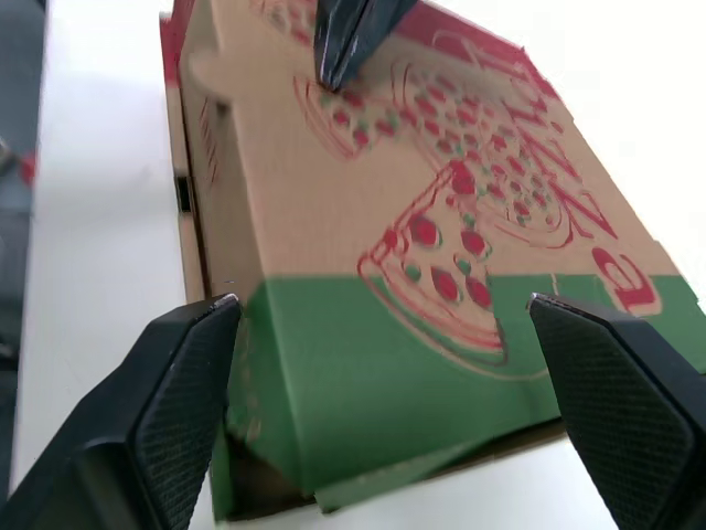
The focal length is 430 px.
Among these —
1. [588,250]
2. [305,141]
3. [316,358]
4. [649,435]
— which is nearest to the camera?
[649,435]

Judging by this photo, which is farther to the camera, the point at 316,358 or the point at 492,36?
the point at 492,36

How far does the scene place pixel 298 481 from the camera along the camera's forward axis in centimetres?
8.1

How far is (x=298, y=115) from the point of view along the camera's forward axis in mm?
130

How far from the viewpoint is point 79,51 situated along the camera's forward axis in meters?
0.250

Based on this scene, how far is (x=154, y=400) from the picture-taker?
0.198 feet

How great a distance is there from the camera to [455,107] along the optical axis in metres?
0.183

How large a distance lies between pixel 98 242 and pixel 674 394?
214 millimetres

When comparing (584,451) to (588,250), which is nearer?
(584,451)

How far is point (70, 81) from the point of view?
0.781 feet

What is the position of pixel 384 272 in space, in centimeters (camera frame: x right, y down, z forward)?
(0.7, 0.1, 11.2)

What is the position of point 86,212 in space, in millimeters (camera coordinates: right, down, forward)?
(-126, -26, 202)

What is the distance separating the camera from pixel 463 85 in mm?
200

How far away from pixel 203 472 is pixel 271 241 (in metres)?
0.050

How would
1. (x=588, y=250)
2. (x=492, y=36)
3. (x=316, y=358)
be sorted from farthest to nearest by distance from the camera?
(x=492, y=36) > (x=588, y=250) > (x=316, y=358)

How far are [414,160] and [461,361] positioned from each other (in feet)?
0.234

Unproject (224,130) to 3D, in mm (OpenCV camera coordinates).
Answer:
(-37, -38, 121)

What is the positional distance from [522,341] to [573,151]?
0.448 feet

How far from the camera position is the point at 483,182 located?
0.529ft

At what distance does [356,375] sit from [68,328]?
144mm

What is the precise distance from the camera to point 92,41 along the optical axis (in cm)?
25.7

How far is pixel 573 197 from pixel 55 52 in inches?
11.30

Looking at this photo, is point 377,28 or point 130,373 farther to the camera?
point 377,28
